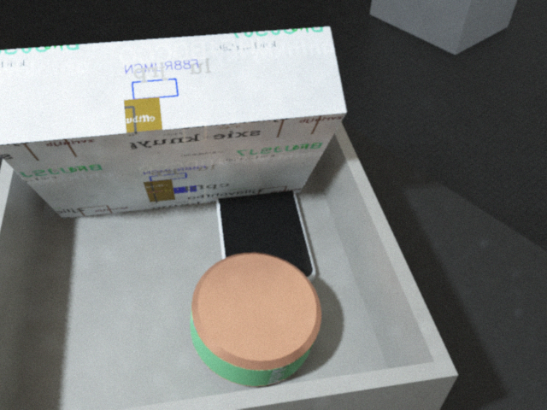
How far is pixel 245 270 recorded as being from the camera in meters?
0.371

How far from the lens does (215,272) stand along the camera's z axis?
36.7cm

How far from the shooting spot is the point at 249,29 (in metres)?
2.009

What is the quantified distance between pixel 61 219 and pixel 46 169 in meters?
0.121

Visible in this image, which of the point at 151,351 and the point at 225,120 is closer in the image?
the point at 225,120

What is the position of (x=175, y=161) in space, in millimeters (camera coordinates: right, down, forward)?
(-66, -29, 370)

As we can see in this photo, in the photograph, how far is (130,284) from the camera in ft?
1.359

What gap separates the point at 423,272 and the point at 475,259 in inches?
1.83

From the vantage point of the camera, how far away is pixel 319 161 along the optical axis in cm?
49.4

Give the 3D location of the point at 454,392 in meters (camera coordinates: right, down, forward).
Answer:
(0.118, 0.122, 0.365)

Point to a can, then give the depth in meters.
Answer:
[254, 319], 0.350 meters

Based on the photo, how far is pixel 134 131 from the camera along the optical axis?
1.027 ft

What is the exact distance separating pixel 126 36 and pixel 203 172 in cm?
171.9

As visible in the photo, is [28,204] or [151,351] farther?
[28,204]

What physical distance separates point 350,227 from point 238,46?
0.534 feet

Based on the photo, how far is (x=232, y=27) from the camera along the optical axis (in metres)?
2.015

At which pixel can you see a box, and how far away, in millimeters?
(165, 118), 318 millimeters

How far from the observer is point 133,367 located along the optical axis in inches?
14.40
